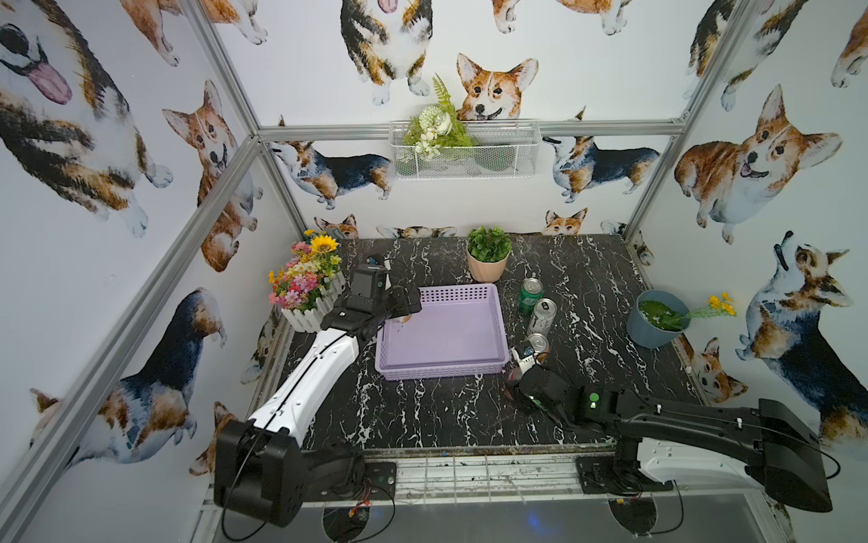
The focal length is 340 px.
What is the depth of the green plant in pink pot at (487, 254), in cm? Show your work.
Edges: (466, 254), (508, 254)
Physical size ≈ 12.8 cm
Apparent size = 508 - 466 = 42 px
Depth = focal length × physical size / apparent size = 340 × 12.8 / 42 = 103.6 cm
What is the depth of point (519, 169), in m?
0.931
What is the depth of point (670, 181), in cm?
104.3
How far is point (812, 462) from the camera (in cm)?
44.9
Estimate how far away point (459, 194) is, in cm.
112.8
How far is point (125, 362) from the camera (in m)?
0.524
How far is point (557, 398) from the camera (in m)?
0.589
